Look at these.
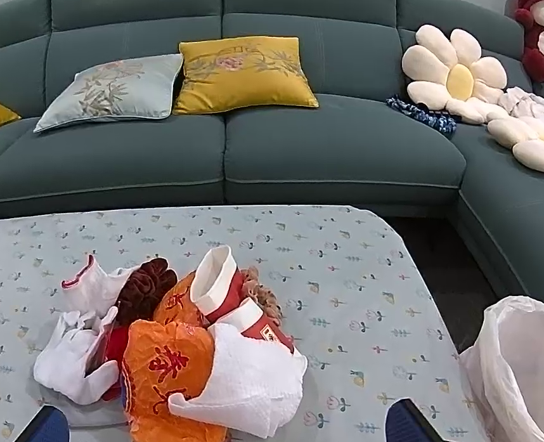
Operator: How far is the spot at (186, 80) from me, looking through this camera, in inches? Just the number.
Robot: 47.9
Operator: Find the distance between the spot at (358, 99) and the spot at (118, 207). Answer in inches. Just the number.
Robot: 35.8
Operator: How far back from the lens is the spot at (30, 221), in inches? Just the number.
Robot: 22.9
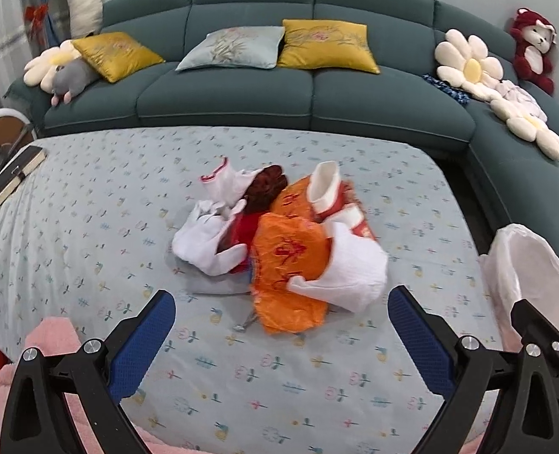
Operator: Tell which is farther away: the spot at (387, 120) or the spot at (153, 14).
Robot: spot at (153, 14)
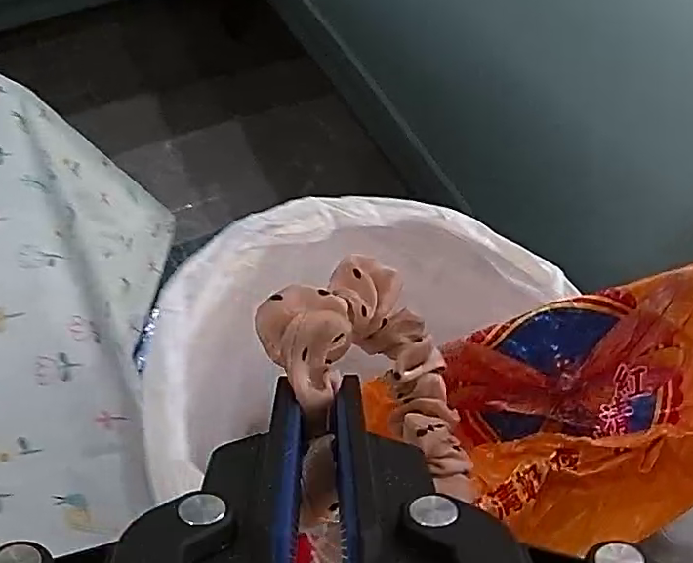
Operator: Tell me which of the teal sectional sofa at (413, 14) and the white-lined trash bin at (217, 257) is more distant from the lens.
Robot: teal sectional sofa
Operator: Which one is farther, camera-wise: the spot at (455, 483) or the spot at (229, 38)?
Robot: spot at (229, 38)
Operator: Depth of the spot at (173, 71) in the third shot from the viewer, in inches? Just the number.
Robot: 39.2
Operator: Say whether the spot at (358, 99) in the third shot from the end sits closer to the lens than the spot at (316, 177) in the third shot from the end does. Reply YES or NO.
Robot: NO.
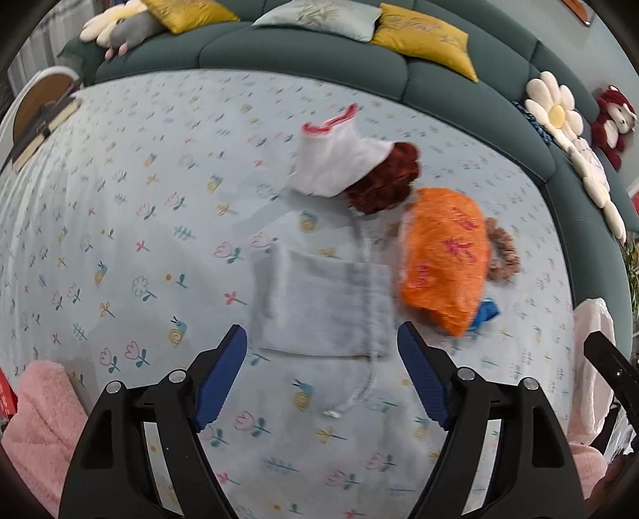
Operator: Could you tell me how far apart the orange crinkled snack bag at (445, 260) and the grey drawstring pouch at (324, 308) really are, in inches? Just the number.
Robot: 3.9
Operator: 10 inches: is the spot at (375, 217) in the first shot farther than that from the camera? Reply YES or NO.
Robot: YES.
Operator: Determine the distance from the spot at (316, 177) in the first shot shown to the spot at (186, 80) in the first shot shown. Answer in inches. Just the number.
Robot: 22.1
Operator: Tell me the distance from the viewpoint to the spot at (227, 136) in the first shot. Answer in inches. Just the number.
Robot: 41.3
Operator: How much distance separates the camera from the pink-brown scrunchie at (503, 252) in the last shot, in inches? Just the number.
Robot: 8.7
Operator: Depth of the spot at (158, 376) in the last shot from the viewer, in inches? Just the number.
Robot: 5.2
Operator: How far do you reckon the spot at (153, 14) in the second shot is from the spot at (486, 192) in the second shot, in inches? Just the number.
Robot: 76.3
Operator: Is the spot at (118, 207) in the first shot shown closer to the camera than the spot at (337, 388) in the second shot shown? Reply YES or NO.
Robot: NO.
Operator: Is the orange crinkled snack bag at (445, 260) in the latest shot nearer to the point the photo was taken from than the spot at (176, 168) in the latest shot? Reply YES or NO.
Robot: YES.
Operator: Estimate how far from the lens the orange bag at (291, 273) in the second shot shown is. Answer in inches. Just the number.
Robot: 10.7
